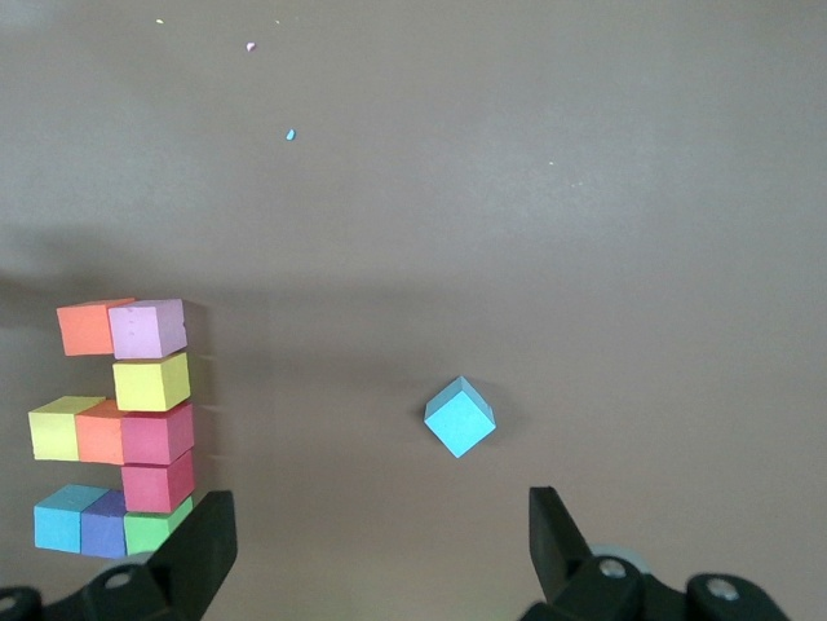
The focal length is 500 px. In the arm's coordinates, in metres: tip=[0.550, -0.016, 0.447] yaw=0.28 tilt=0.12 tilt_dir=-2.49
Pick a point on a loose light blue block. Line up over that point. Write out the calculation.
Loose light blue block: at (458, 418)
Spot straight below the gripper: (444, 302)
Error right in the picture ~ 0.018 m
Error up in the picture ~ -0.124 m
Picture right, in the arm's axes = (cos(yaw), sin(yaw)) = (cos(0.28), sin(0.28)) = (0.961, 0.276)
Picture up, in the arm's axes = (-sin(yaw), cos(yaw)) = (-0.276, 0.961)
Move = error right * picture right + error up * picture up = 0.018 * (0.961, 0.276) + (-0.124) * (-0.276, 0.961) = (0.052, -0.114) m
Goal = tip + move = (0.550, -0.016) + (0.052, -0.114) = (0.602, -0.130) m
Length of the move = sqrt(0.052**2 + (-0.114)**2) = 0.125 m
Already lined up (within 0.02 m)? 0.125 >= 0.02, so no
